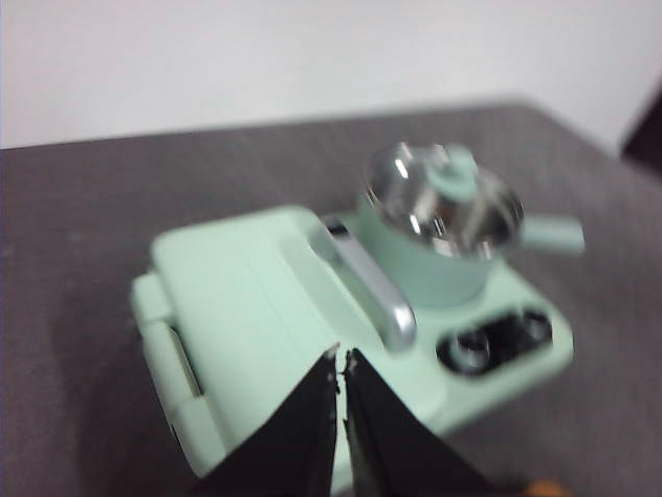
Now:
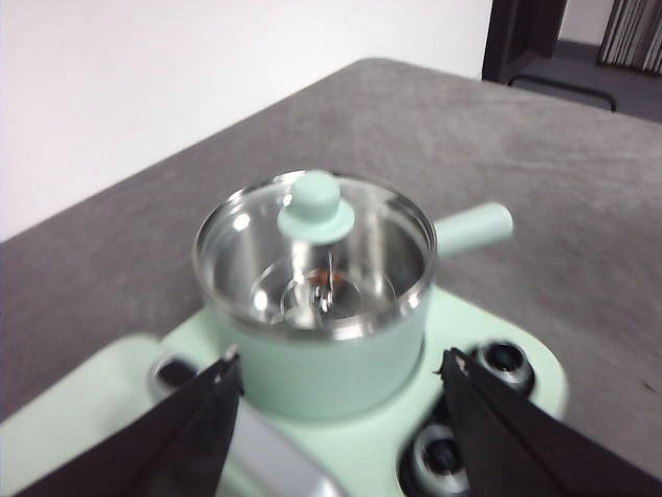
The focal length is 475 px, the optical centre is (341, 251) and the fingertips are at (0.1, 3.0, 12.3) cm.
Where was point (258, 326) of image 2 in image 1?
[394, 222]
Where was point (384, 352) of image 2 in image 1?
[459, 276]
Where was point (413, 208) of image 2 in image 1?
[517, 202]
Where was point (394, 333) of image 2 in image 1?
[470, 268]
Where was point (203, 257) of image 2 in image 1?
[371, 172]
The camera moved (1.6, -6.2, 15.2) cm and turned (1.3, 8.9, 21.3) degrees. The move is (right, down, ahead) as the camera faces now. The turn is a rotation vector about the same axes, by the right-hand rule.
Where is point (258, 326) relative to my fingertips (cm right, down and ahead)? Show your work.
Same point in image 1: (394, 222)
Lens distortion: small
Without the rotation = (394, 222) rotated by (-1.3, -8.9, -21.3) degrees = (310, 229)
Disparity in y = 229 - 326 = -97 px
Pixels from centre = 229 - 251 = -22 px
Depth = (focal length * move down - pixels from centre * move ahead) / disparity = (475 * (-6.2) - (-22) * 15.2) / (-97) = (-2945 - (-334.4)) / (-97) = -2610.6 / (-97) = 26.9 cm
Right of the camera = (x - centre x) * depth / focal length = (258 - 341) * 26.9 / 475 = -4.7 cm
Down from the camera = (y - centre y) * depth / focal length = (326 - 251) * 26.9 / 475 = 4.2 cm
From the fingertips = (right, down, depth) - fingertips = (-4.7, 4.2, 26.9) - (0.1, 3.0, 12.3) = (-4.8, 1.2, 14.6) cm
Between the fingers? no
